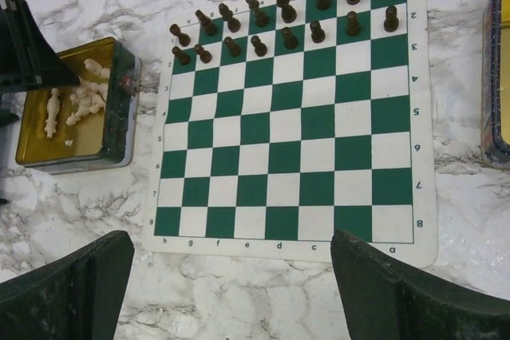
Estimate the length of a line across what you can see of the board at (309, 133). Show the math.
Real span ≈ 33.1 cm
Edges: (153, 133), (431, 133)
Span in the image = 431 − 153 = 278 px
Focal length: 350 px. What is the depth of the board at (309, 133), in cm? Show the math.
Distance from the camera = focal length × real span ÷ span in the image = 350 × 33.1 ÷ 278 = 41.7 cm
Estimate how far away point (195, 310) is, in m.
0.399
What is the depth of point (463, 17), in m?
0.344
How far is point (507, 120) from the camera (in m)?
0.308
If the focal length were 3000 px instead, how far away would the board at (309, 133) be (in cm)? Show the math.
Distance from the camera = focal length × real span ÷ span in the image = 3000 × 33.1 ÷ 278 = 357.2 cm
